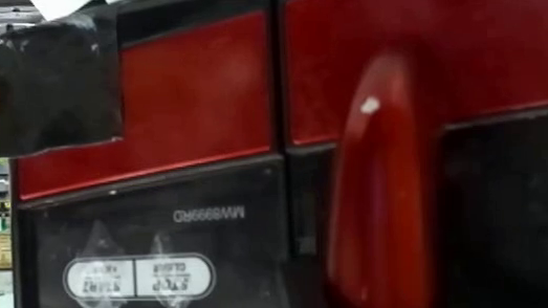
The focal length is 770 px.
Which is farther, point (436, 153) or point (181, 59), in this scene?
point (181, 59)

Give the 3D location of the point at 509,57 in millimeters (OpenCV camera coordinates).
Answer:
(51, -21, 173)

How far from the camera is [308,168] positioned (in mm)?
191

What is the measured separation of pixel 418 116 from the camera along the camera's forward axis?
0.515ft

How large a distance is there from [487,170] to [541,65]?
25mm

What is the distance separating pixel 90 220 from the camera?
22.1 centimetres

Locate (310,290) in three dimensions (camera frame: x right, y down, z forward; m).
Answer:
(0.007, 0.027, 0.151)

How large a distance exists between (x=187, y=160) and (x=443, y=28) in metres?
0.07

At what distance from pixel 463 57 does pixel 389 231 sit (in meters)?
0.05

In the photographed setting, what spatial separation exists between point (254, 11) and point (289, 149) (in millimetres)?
38

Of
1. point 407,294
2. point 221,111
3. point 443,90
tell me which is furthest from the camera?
point 221,111

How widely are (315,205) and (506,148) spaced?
46 mm

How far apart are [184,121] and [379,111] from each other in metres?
0.07

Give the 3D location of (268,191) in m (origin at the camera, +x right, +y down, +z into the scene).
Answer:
(-0.001, 0.010, 0.196)

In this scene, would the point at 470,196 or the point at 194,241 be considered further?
the point at 194,241

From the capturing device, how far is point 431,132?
0.522ft

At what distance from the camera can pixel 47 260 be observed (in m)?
0.23

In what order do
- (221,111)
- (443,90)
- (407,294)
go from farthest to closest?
(221,111) → (443,90) → (407,294)

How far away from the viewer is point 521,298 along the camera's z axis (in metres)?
0.17

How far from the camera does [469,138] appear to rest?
17.5 centimetres

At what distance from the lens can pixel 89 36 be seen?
0.22 meters

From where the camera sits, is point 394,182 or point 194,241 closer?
point 394,182

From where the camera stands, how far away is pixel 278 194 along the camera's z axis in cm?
19.5
